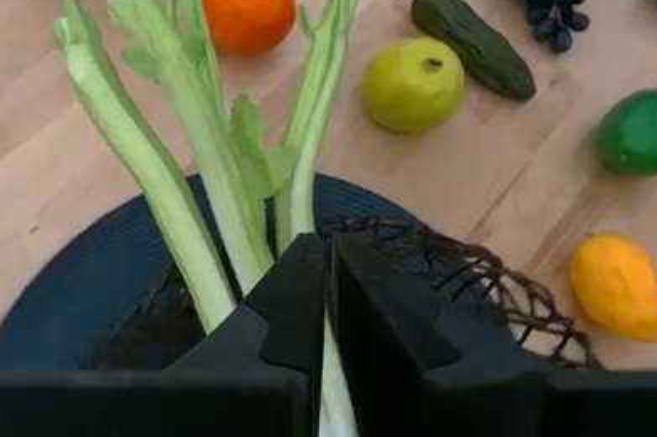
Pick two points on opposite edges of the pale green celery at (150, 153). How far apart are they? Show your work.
Actual size ≈ 1.9 cm
Edges: (126, 167), (164, 146)
Size in the image = √((164 − 126)² + (167 − 146)²) = 43 px
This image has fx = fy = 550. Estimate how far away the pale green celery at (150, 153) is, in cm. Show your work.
Depth = focal length × actual size ÷ size in the image = 550 × 1.9 ÷ 43 = 24.3 cm
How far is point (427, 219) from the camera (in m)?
0.419
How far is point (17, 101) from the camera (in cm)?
40.4
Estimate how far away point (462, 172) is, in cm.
43.6
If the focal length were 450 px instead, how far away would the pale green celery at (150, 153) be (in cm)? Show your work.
Depth = focal length × actual size ÷ size in the image = 450 × 1.9 ÷ 43 = 19.9 cm
